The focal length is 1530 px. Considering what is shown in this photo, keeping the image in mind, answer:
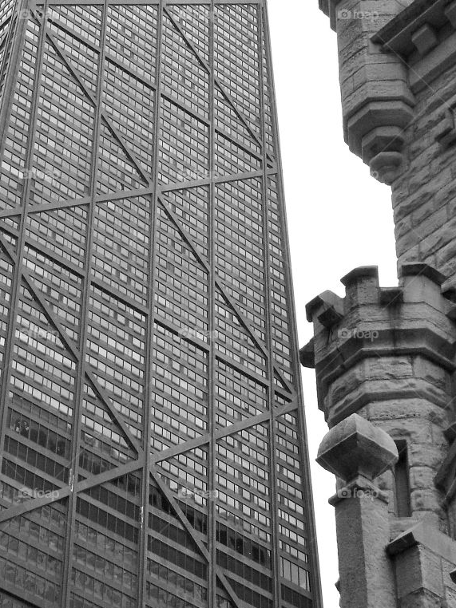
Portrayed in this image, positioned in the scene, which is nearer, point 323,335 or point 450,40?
point 323,335

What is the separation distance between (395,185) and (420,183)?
35 centimetres

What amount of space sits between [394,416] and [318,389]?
28.9 inches

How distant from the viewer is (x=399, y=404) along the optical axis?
34.9 feet

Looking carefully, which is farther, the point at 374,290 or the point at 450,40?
the point at 450,40

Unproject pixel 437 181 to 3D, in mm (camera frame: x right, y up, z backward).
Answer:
(1836, 1077, -13455)

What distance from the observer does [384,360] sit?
10831 mm

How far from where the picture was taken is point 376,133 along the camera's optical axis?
46.7ft

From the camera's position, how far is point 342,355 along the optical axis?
10963mm

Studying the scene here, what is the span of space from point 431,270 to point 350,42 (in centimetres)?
465

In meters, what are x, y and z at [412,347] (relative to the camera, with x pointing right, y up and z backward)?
(1.32, -0.31, -10.95)

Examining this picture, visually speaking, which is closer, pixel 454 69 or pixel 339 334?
pixel 339 334

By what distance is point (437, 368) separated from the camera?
1100cm

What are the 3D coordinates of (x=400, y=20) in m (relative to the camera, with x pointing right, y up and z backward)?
(1.68, 2.77, -14.91)

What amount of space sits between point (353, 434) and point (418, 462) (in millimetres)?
1334

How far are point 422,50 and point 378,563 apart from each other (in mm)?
7465

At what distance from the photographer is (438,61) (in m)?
14.6

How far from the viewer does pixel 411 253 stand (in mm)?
12946

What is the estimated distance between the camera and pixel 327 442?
9211 millimetres

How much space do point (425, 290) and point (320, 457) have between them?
2.50 m

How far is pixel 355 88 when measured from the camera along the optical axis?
582 inches
